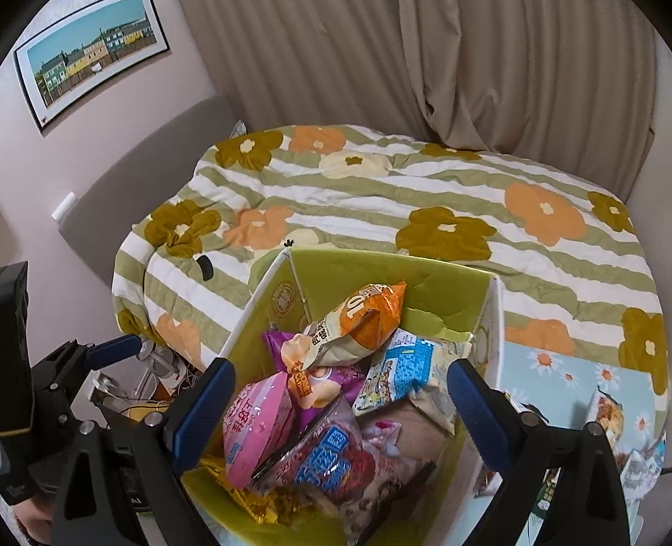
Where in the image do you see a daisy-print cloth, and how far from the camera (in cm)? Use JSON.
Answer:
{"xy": [557, 365], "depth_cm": 27.1}

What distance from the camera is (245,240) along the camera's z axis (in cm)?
84.4

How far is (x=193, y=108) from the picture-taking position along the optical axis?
101.5cm

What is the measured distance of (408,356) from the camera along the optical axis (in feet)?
0.79

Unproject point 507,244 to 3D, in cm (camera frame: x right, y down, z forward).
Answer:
(45.2, -8.0, 60.7)

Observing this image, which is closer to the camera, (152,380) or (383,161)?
(383,161)

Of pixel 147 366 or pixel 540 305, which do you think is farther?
pixel 147 366

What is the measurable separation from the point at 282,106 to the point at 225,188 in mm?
618

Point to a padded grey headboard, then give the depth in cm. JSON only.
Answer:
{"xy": [141, 172], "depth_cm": 85.5}

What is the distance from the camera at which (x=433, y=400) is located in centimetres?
22.8

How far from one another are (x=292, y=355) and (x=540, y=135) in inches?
50.28

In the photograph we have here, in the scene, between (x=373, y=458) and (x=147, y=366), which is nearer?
(x=373, y=458)

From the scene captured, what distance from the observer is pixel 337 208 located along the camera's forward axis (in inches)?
33.49

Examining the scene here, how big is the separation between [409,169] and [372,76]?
505mm

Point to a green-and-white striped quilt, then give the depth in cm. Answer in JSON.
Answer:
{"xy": [382, 198], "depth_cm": 82.2}

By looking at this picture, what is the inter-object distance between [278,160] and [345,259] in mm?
850

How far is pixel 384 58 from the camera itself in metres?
0.86

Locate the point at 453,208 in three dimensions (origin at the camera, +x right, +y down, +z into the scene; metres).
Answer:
(0.349, -0.194, 0.731)

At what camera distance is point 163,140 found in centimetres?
91.7

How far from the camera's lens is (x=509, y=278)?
56.3cm
